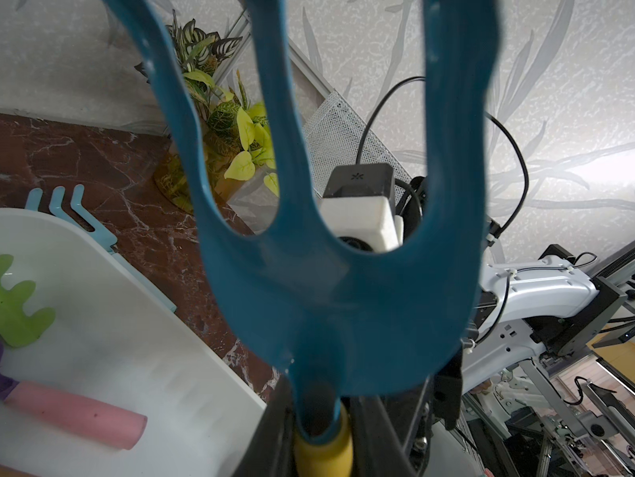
> How far apart are the surface at 542,161 and the surface at 239,208 in real space, point to point?
(1) 30.9 inches
(2) 15.6 inches
(1) 30.9 inches
> closer one? the surface at 345,431 / the surface at 211,418
(1) the surface at 345,431
(2) the surface at 211,418
(1) the surface at 345,431
> How much distance separates the camera from the surface at 239,208?
(1) 17.7 inches
(2) 29.6 inches
(3) 82.6 inches
(4) 49.4 inches
(2) 29.6 inches
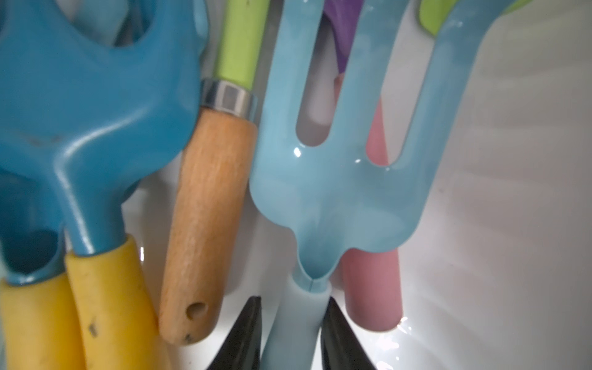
> How far apart are the surface at 241,92 and the surface at 495,173 in real space, point to point?
(1) 4.5 inches
(2) 6.4 inches
(1) 4.5 inches
> How much distance separates the camera from the surface at 499,347?
(1) 3.4 inches
(2) 1.7 inches
(3) 0.9 inches
(1) 3.4 inches
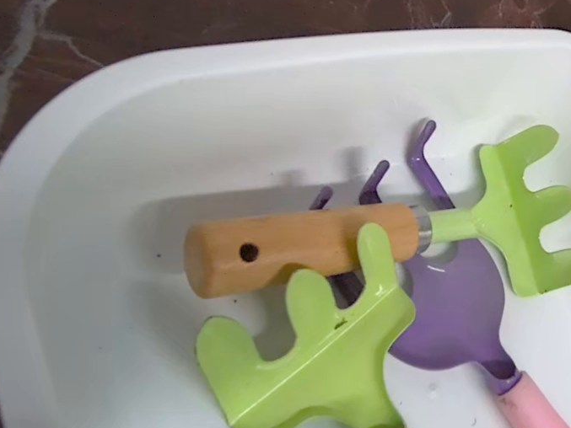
> How far apart are the surface at 567,347 and the surface at 113,102 in real space, point to point?
(1) 4.8 inches
(2) 8.6 inches
(3) 2.7 inches
(2) 8.6 inches
> How much distance separates the camera from the surface at 296,418?
(1) 7.9 inches
(2) 13.3 inches
(3) 22.3 inches
(4) 4.7 inches
(1) 7.9 inches
